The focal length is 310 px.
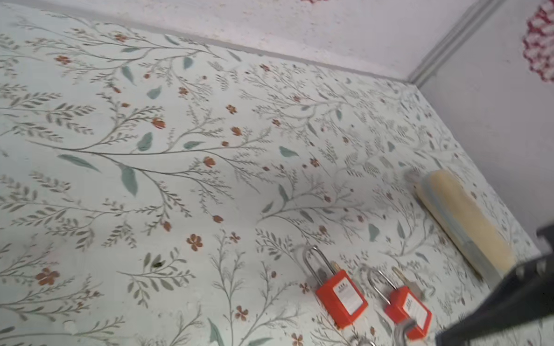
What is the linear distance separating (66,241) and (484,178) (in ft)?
2.899

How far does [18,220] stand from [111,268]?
82 millimetres

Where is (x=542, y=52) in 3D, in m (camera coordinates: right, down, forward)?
(0.552, -0.231, 0.749)

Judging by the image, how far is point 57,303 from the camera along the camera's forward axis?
0.215m

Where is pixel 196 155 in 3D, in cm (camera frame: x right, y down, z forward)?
(-9.9, -1.9, 37.1)

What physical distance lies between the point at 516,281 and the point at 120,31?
495 millimetres

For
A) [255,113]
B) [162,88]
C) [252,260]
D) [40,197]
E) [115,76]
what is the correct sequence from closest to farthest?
[40,197] → [252,260] → [115,76] → [162,88] → [255,113]

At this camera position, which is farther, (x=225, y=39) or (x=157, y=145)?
(x=225, y=39)

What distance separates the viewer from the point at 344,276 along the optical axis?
0.350m

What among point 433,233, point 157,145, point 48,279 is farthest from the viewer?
point 433,233

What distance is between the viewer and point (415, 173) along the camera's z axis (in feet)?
2.001

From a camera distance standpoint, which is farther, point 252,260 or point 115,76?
point 115,76

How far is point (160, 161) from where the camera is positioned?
0.340m

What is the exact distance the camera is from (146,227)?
0.287 m

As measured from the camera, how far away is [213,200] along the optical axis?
1.133 feet

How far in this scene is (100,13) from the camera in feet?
1.480

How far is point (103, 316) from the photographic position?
0.225 metres

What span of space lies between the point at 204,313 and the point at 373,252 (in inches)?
9.82

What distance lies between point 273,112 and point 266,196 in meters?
0.163

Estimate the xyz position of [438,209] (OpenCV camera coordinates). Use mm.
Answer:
(257, 58, 534)

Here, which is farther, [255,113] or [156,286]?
[255,113]

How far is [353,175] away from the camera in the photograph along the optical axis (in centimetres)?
50.9

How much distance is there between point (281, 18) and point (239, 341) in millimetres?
543
